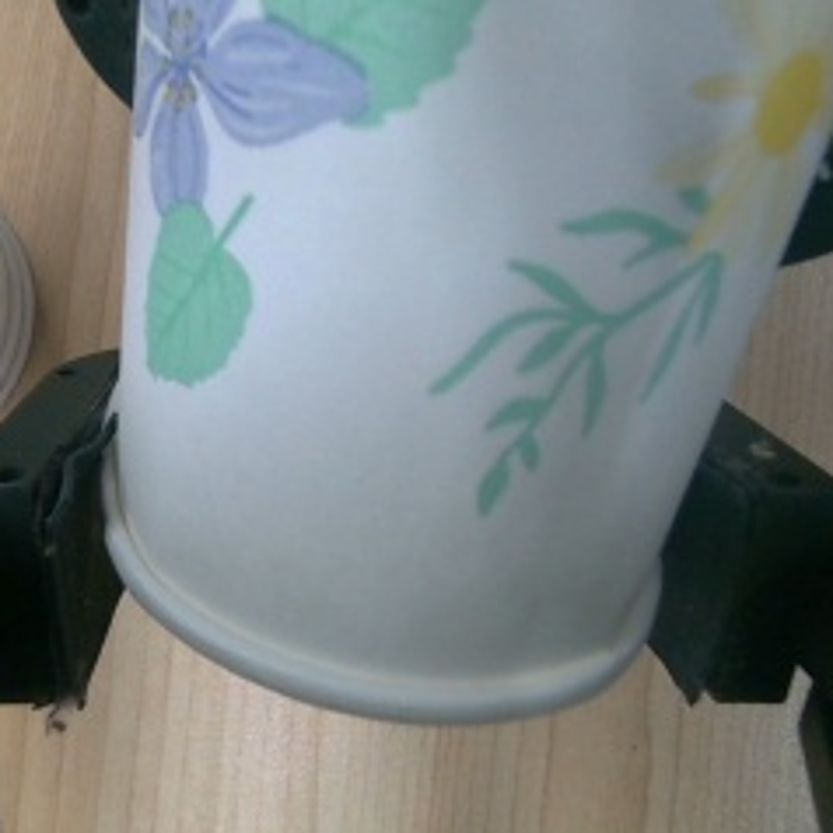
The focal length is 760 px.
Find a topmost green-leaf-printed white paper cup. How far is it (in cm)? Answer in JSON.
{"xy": [467, 187], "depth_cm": 4.2}
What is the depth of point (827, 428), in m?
0.144
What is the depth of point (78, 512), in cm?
6.8
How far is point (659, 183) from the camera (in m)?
0.042
